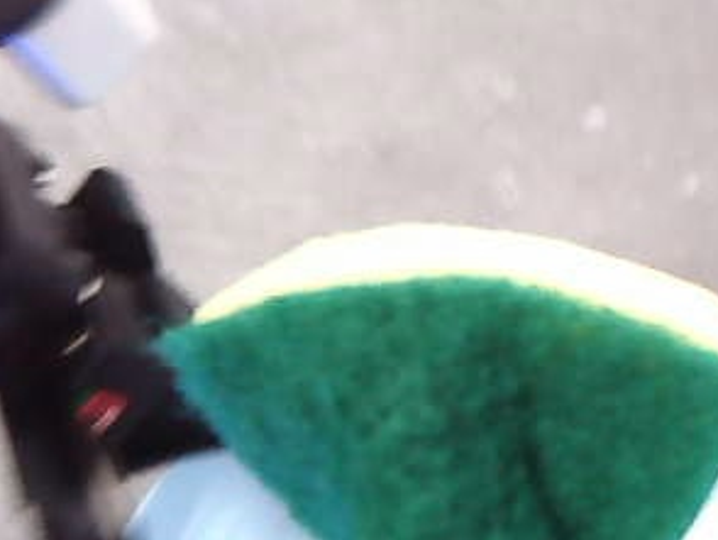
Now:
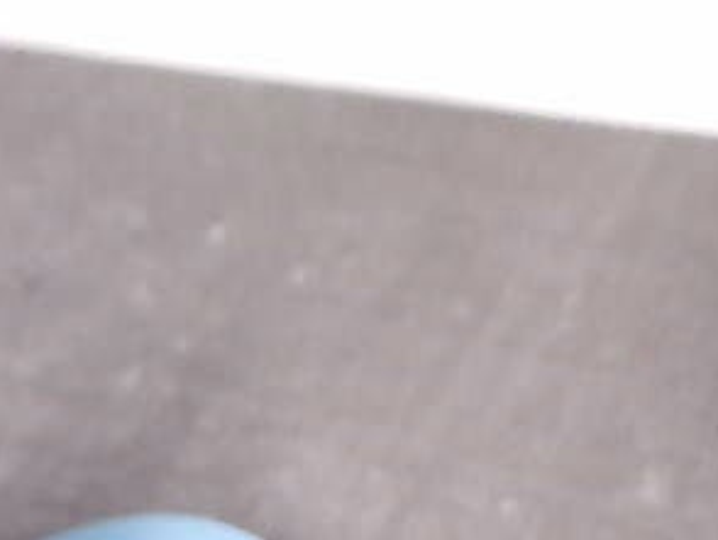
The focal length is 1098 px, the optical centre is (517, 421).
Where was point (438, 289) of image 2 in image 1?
out of view
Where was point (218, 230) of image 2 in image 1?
[597, 114]
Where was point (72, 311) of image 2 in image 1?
[428, 190]
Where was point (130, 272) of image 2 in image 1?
[495, 152]
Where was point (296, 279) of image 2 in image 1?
[689, 187]
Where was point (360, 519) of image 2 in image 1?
out of view
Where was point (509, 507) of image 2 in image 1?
out of view
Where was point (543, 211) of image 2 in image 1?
out of view
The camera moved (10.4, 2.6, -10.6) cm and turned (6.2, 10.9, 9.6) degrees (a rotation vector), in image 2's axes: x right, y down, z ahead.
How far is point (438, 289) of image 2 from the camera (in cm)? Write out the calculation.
Match in image 1: out of view, so can't triangulate
Estimated depth ≈ 68.6 cm
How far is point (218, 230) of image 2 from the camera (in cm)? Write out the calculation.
Match in image 1: (597, 114)
Lens distortion: small
Corrected for the turn = (597, 114) rotated by (-6.2, -10.9, -9.6) degrees = (347, 245)
Shift in x = 347 - 218 = 129 px
Pixels from centre = 347 - 517 = -170 px
Depth = (focal length · move right - pixels from centre · move ahead) / shift = (1098 · 10.4 - (-170) · (-10.6)) / 129 = (11419.2 - 1802) / 129 = 9617.2 / 129 = 74.6 cm
